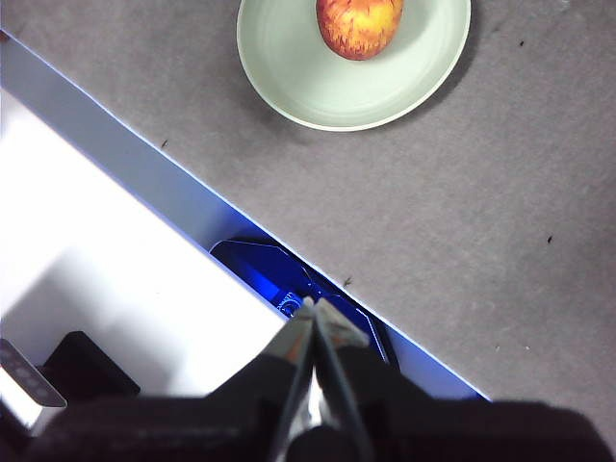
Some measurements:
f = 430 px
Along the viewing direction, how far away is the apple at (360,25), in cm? 33.0 centimetres
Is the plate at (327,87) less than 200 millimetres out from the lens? no
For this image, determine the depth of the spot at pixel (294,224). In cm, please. 38.4 centimetres
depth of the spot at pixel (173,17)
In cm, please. 43.4 centimetres
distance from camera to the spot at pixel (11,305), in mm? 424 millimetres
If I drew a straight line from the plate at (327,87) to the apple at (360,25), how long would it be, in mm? 72 millimetres
